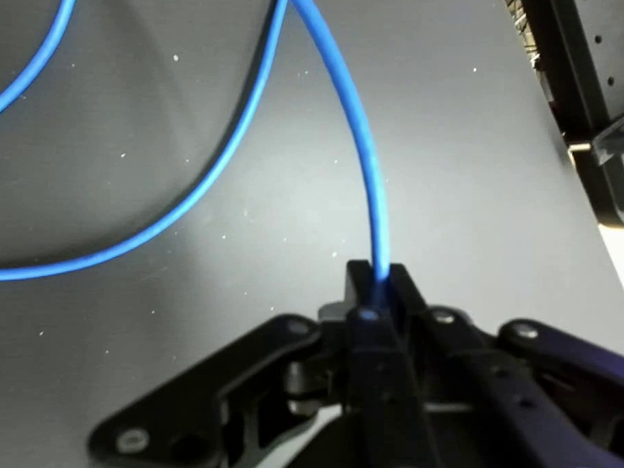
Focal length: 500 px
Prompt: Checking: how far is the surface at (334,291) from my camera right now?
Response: 31.3 cm.

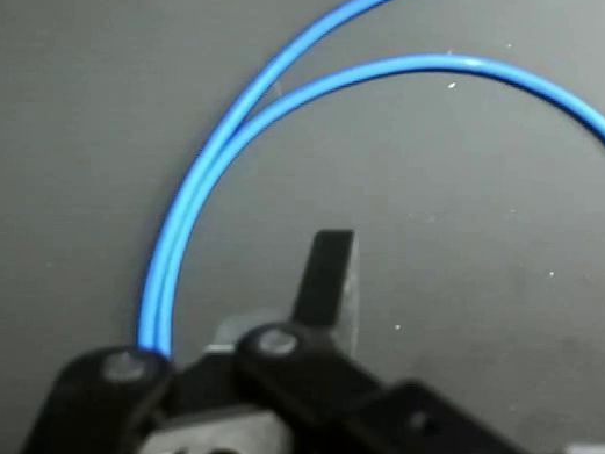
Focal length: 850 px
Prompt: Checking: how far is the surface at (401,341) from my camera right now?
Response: 32.9 cm.

